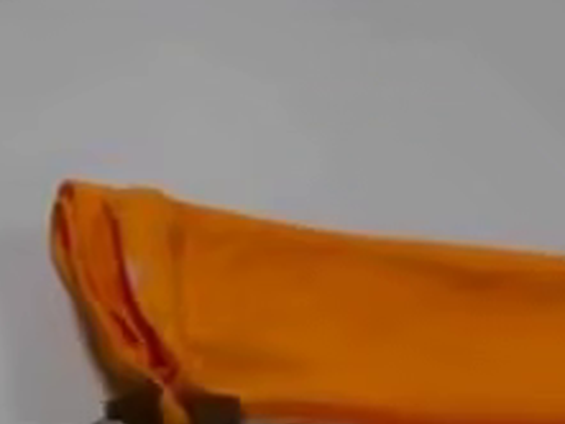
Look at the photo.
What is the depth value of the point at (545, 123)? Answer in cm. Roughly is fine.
Approx. 44 centimetres

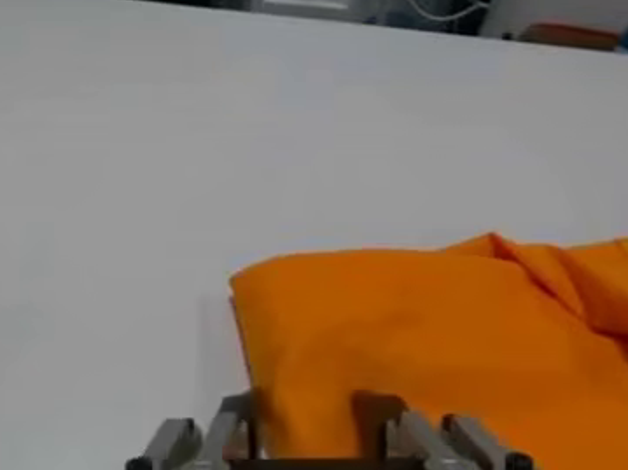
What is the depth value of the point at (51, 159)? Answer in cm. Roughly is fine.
Approx. 33 centimetres

